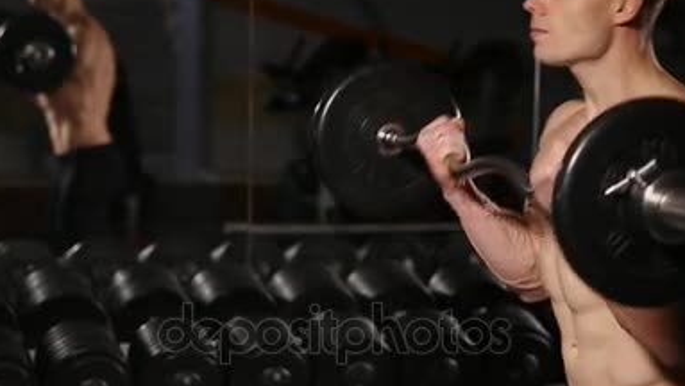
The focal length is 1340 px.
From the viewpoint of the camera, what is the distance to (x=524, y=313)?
3.38 m

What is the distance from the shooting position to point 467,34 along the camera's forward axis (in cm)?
507

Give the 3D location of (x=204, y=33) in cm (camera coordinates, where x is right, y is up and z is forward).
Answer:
(-49, 57, 476)

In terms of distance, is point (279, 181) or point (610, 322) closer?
point (610, 322)

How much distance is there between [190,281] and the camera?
361 cm

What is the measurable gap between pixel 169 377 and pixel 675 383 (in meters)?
1.46

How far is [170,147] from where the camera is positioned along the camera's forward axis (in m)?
4.70

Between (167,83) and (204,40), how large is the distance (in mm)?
213

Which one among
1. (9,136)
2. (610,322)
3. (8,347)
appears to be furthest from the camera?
(9,136)

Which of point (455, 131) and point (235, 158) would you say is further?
point (235, 158)

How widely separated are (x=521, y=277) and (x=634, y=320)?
0.29 meters

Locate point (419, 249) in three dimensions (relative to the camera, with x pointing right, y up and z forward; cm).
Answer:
(25, -18, 427)

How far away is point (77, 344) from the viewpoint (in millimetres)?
2972

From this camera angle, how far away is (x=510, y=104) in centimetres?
495

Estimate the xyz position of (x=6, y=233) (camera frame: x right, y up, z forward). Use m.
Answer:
(-1.10, -0.13, 4.38)

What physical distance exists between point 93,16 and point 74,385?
6.01 ft

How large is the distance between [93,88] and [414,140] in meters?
2.45

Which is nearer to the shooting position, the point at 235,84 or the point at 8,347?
the point at 8,347

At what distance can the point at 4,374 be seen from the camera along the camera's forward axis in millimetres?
2877

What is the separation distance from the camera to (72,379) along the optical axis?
116 inches

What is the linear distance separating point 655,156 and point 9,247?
107 inches

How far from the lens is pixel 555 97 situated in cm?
479

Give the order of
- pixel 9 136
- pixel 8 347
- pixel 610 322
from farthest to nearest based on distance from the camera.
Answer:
pixel 9 136 → pixel 8 347 → pixel 610 322
